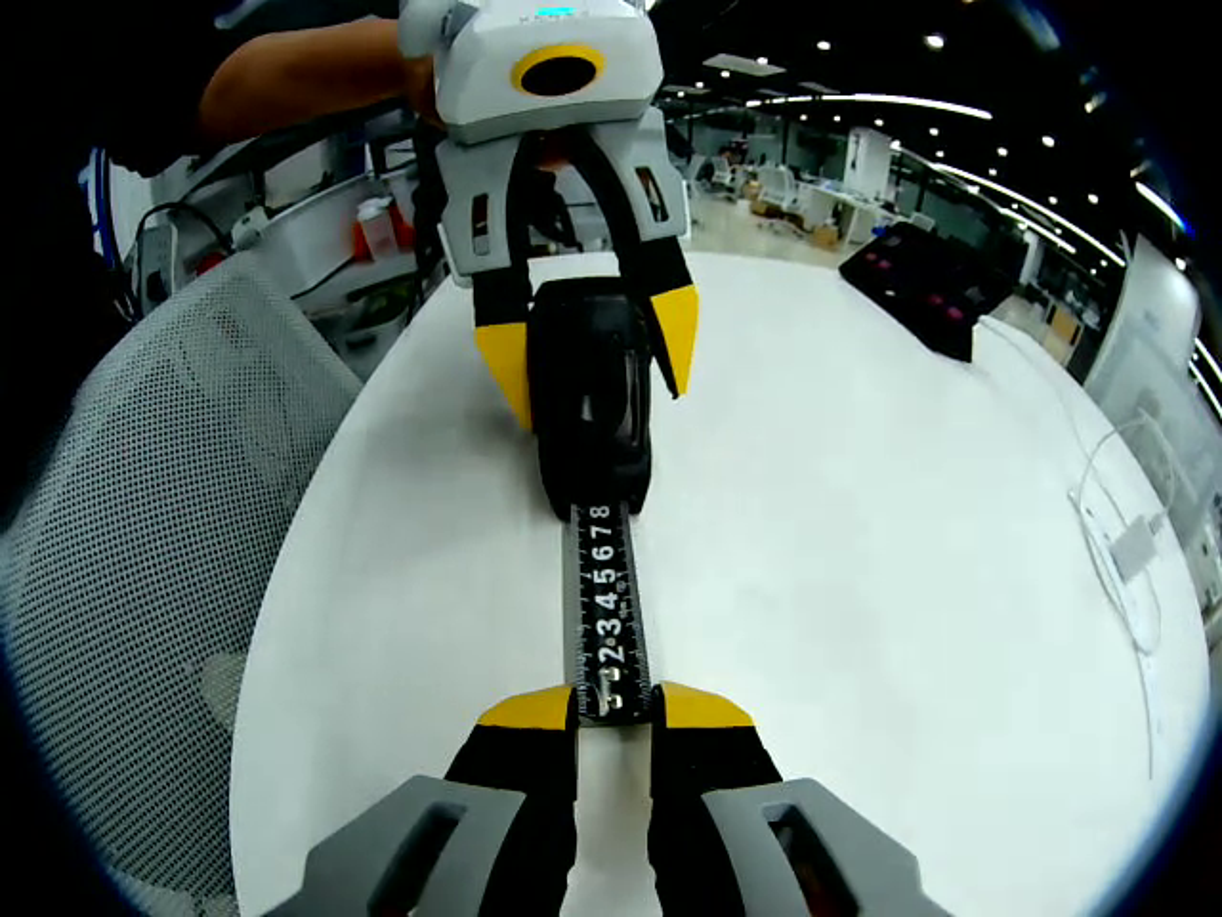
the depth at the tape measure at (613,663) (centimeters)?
Estimated at 11.8 centimeters.
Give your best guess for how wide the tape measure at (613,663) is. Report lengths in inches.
That'd be about 0.9 inches.
